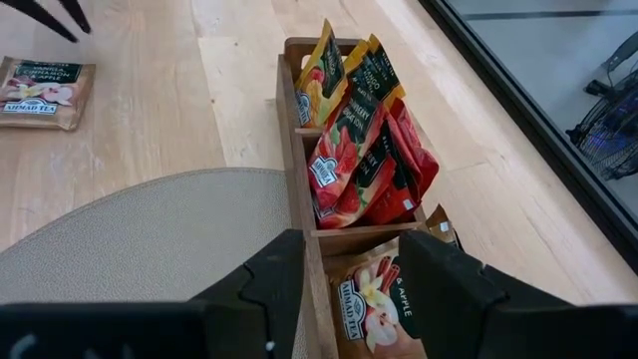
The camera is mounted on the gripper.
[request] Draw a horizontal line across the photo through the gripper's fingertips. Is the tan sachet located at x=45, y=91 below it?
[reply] No.
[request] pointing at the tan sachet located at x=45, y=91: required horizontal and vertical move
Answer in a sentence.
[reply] For a straight-on approach to the tan sachet located at x=45, y=91, shift the end effector 23.9 centimetres to the left and 3.2 centimetres up.
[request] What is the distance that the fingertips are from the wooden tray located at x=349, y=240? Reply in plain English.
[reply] Distance from the fingertips to the wooden tray located at x=349, y=240: 8.5 centimetres.
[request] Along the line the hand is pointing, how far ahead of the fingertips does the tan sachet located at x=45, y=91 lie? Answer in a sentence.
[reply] Along the gripper's pointing direction, the tan sachet located at x=45, y=91 lies ahead of the fingertips by 17.7 centimetres.
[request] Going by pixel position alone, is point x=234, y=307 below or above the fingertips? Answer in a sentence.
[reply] Point x=234, y=307 appears below the fingertips in the picture.
